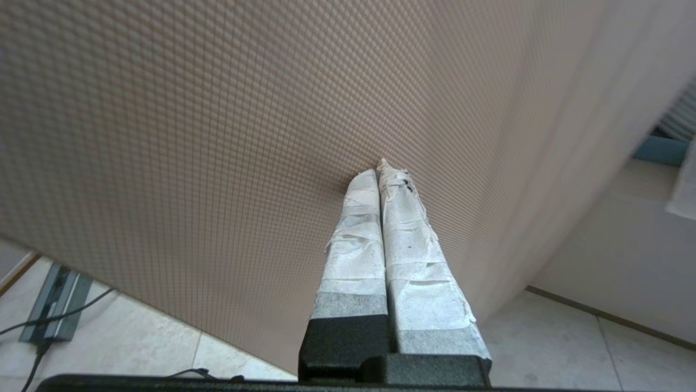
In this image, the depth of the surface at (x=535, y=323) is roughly 0.757 m.
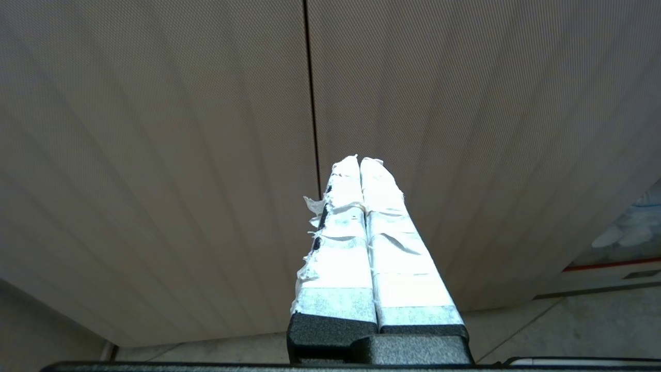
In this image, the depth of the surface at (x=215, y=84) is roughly 0.253 m.
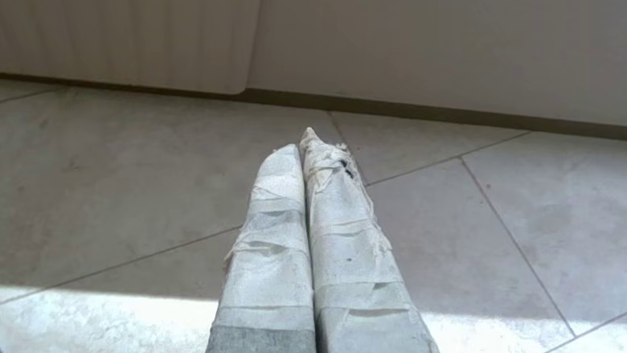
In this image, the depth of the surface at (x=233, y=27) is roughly 0.716 m.
